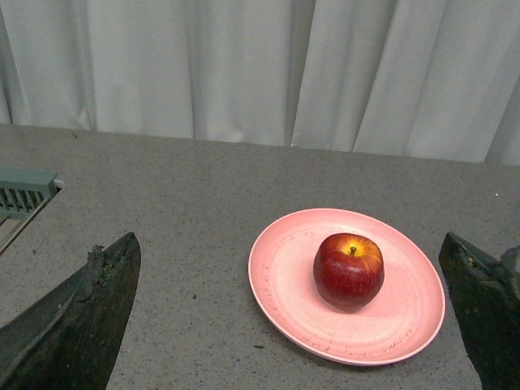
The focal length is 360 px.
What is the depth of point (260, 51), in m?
0.64
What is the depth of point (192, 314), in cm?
40.0
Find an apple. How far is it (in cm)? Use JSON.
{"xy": [348, 264], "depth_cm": 37.6}
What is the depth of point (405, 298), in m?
0.42
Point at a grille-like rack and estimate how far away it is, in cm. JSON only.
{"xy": [4, 196], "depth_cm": 60.5}
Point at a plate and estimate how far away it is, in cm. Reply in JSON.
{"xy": [399, 322], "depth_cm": 39.9}
